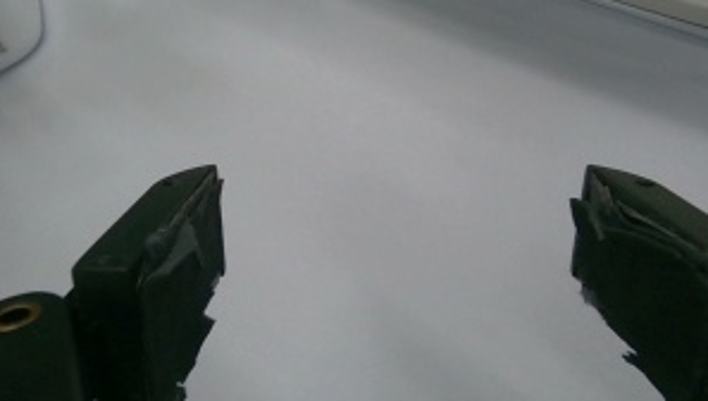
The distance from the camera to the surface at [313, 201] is 22.9 cm.
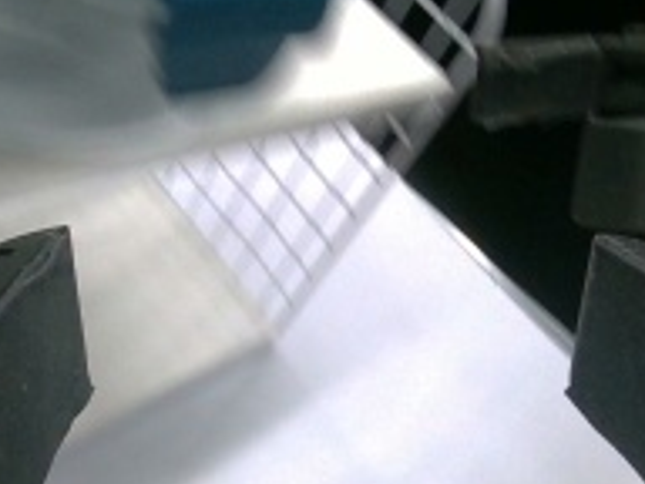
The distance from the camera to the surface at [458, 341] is 53.0 cm.
